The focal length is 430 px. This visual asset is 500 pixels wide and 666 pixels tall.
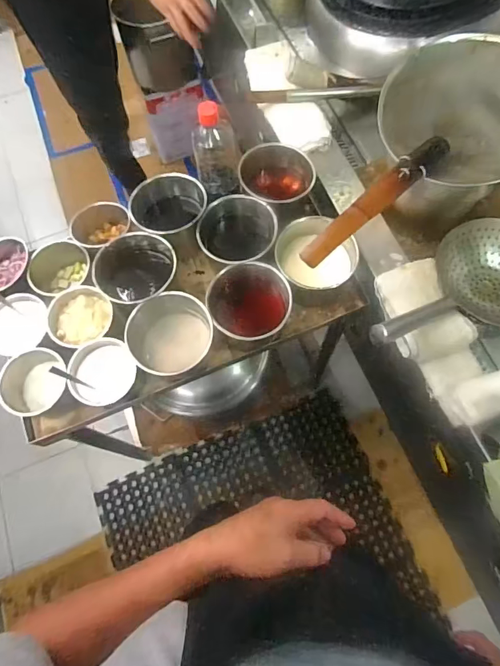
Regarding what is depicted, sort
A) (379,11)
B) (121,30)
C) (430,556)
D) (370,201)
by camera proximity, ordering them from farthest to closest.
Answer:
(121,30) > (430,556) > (379,11) > (370,201)

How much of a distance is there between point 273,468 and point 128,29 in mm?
1506

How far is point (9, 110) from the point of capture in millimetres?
1878

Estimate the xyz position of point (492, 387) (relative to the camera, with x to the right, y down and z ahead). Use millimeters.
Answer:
(370, 83, 664)

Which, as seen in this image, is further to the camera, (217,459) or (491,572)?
(217,459)

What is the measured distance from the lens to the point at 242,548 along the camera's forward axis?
0.42 m

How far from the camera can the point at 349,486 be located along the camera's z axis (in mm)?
1360

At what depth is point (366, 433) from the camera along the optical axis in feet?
4.58

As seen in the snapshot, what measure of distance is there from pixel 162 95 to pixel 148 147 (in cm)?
26.2

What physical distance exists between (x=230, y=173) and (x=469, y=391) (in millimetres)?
578

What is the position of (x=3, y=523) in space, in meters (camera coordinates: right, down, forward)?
(-0.779, 0.602, 1.375)

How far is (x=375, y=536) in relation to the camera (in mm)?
1319

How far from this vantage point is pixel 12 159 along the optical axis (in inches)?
71.86

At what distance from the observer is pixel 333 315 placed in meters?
0.87

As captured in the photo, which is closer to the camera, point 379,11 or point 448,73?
point 448,73

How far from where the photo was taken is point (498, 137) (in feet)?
2.37

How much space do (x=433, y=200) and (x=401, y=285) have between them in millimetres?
162

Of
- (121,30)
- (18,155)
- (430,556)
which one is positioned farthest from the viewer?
(18,155)

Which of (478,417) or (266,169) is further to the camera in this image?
(266,169)

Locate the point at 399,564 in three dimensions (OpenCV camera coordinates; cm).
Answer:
(44.1, 68.5, 128.3)

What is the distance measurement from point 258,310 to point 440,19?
79.3 centimetres

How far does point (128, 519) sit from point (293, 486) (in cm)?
52.7

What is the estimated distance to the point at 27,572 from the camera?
1.28 meters
